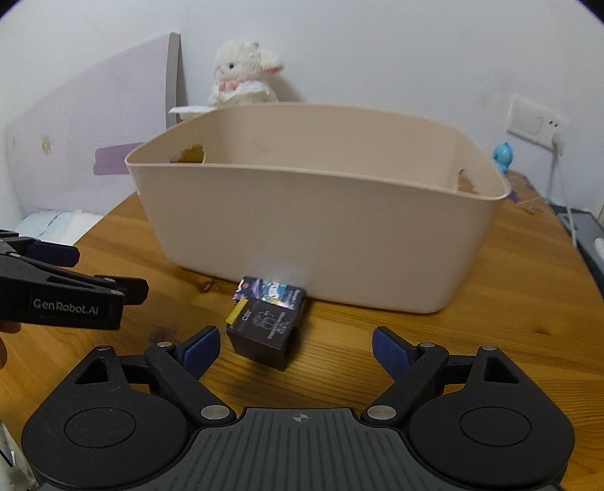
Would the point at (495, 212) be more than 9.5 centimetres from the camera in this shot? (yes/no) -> Yes.
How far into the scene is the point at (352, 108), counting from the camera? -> 28.4 centimetres.
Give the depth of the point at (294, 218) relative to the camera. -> 16.6 centimetres.
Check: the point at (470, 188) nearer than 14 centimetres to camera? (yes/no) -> No.
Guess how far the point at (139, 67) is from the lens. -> 50.4 centimetres.
